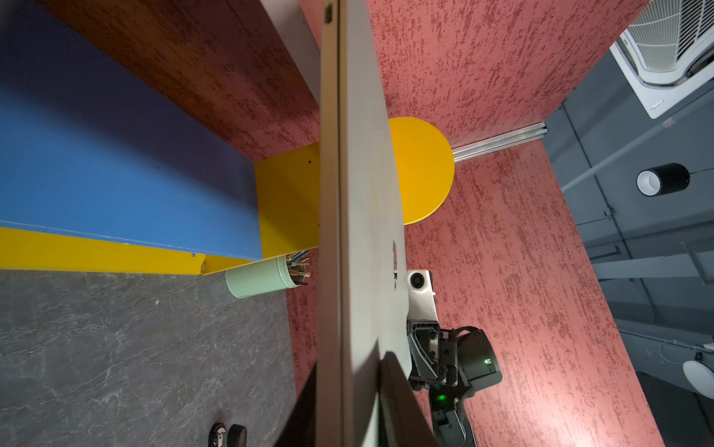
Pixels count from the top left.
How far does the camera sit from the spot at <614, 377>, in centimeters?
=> 68.0 centimeters
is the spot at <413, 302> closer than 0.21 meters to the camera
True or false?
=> False
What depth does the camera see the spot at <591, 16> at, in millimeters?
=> 449 millimeters
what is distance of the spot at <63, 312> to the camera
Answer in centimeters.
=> 31.5 centimeters
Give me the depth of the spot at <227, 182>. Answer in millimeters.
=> 451 millimeters
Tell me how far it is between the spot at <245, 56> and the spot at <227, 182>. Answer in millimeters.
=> 194 millimeters
